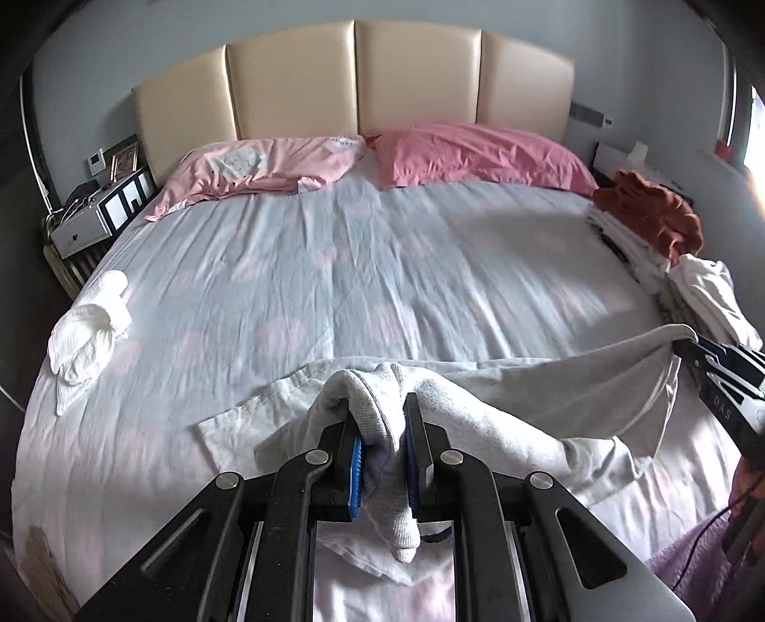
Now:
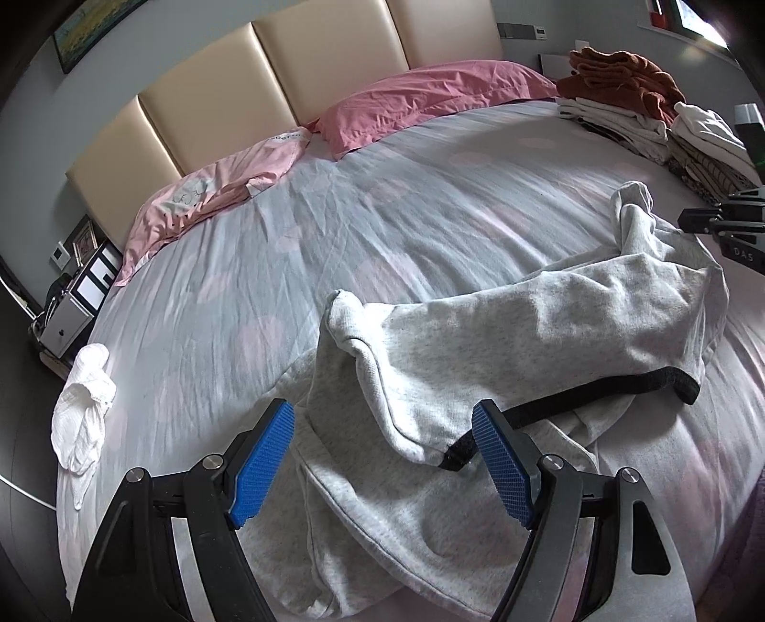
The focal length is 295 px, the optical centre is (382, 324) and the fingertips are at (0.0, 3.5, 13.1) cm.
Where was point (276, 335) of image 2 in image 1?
[298, 337]
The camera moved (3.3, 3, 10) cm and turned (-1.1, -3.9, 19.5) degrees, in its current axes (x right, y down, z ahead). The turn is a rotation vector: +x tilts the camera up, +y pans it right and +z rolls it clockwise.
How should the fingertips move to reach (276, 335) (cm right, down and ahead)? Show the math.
In image 1: (298, 337)
Lens distortion: small
Corrected for the turn = (298, 337) rotated by (1.1, 3.9, -19.5) degrees = (327, 355)
Shift in x = 327 − 276 = 51 px
Pixels from centre = 327 − 382 = -55 px
Depth = (focal length × move right − pixels from centre × move ahead) / shift = (295 × 3.3 − (-55) × 10) / 51 = (973.5 − (-550)) / 51 = 1523.5 / 51 = 29.9 cm
Right of the camera ≈ -11.3 cm
Down from the camera ≈ 1.2 cm
From the fingertips = (right, down, depth) − fingertips = (-11.3, 1.2, 29.9) − (0.0, 3.5, 13.1) = (-11.3, -2.3, 16.8) cm
Would closing now pinch that exact spot? no
